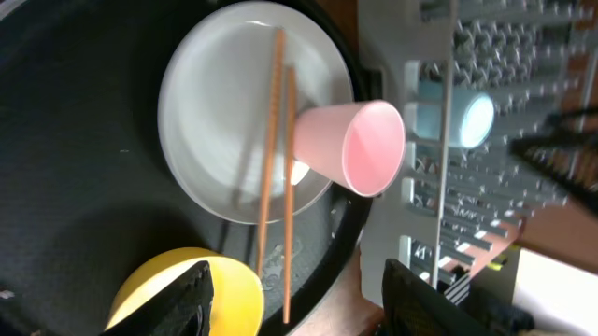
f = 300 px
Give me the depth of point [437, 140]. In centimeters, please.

29.7 centimeters

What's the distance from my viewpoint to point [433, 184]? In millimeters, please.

311 millimeters

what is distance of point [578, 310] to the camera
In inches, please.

77.6 inches

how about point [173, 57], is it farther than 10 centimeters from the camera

Yes

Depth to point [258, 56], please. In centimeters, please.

26.0 centimeters

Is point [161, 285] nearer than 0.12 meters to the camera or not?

No

